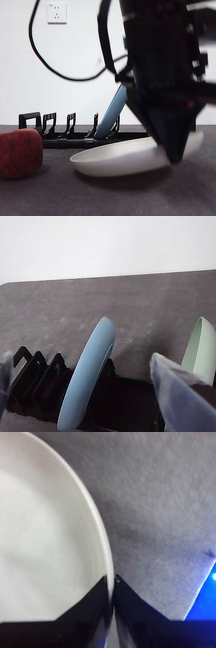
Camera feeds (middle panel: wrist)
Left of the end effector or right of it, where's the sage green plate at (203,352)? right
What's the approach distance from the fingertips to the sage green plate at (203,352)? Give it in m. approx. 0.16 meters
